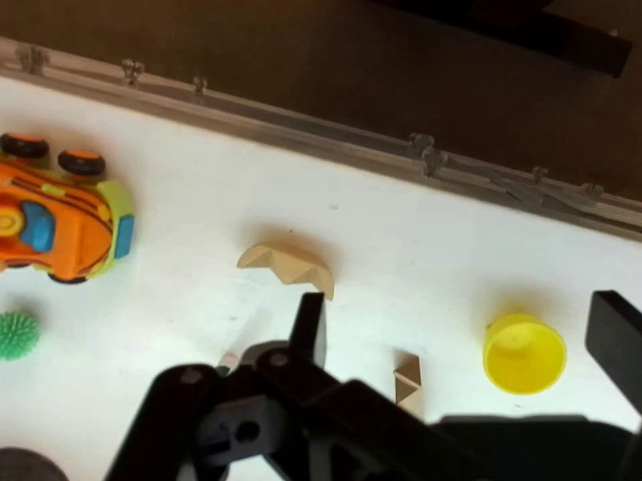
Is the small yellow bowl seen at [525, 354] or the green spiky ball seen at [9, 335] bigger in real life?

small yellow bowl

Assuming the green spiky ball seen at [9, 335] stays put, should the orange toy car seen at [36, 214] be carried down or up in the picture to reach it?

down

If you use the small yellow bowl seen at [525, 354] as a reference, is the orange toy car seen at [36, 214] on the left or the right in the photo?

left

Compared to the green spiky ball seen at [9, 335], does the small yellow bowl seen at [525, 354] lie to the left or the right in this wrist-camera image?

right

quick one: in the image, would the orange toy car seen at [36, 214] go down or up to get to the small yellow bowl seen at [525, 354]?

down

